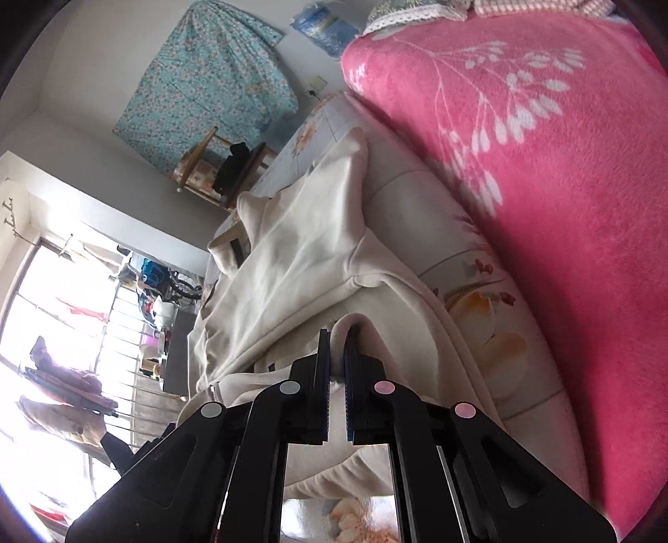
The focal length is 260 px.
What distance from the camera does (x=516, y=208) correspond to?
128mm

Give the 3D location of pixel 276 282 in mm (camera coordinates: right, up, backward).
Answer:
(-74, -10, -286)

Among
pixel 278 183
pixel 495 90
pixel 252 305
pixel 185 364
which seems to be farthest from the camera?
pixel 185 364

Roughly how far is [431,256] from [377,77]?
1.001 ft

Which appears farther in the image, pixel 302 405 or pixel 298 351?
pixel 298 351

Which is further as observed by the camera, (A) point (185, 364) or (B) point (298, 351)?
(A) point (185, 364)

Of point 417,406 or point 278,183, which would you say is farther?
point 278,183

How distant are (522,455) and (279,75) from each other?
6.145 feet

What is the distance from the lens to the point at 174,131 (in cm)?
137.4

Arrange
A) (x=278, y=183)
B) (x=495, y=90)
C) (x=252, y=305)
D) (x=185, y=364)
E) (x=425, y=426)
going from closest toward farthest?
(x=425, y=426) → (x=495, y=90) → (x=252, y=305) → (x=278, y=183) → (x=185, y=364)

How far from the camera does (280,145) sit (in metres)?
1.67

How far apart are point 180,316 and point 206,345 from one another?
1.23 m

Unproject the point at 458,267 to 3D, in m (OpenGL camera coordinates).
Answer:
(0.071, 0.004, -0.145)

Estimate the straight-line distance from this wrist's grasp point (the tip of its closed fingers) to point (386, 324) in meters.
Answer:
0.04

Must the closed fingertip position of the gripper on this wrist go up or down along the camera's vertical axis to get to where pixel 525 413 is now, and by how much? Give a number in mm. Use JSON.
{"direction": "down", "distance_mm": 30}

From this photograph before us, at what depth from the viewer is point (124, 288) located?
2.05 m

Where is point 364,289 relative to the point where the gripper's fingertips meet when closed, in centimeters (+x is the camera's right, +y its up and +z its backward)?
(1.6, 2.5, -5.7)

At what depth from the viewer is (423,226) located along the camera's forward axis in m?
0.17

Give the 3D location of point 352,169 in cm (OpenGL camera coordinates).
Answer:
(1.1, 10.2, -23.7)

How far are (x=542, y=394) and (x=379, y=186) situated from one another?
0.673 feet

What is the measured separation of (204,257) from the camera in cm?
164.5

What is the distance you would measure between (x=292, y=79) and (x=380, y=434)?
6.209 feet

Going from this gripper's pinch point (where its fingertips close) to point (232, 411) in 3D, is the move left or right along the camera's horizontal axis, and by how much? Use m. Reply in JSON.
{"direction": "left", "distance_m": 0.038}

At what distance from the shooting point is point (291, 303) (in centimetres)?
21.8

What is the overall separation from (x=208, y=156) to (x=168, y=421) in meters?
2.35

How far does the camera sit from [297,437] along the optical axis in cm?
6.7

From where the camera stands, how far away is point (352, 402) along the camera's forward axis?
77mm
